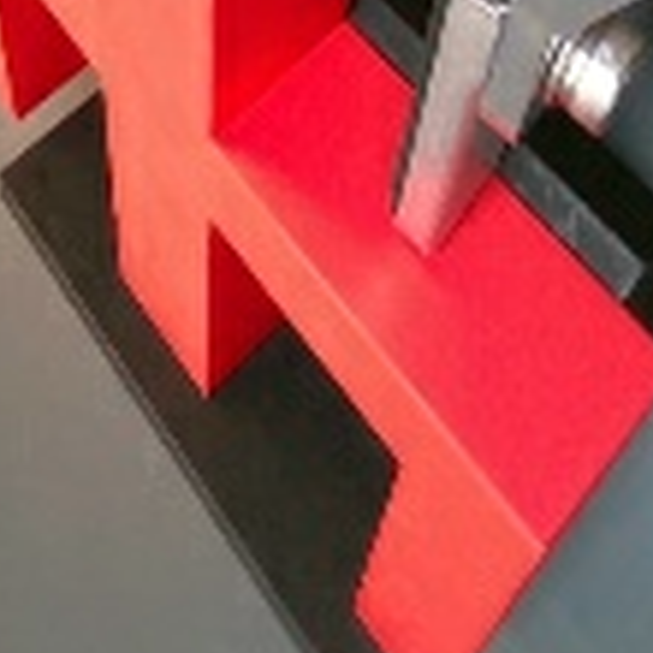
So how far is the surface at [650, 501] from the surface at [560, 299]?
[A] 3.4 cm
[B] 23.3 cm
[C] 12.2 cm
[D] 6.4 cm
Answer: D
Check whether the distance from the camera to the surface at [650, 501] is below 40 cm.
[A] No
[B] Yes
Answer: B
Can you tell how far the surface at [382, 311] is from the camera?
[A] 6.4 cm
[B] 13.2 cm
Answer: B
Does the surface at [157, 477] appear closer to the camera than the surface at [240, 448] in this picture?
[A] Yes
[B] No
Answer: B
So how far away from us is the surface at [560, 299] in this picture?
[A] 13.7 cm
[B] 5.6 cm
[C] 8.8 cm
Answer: A
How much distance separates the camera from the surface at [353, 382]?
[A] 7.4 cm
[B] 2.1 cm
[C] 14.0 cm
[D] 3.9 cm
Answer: C
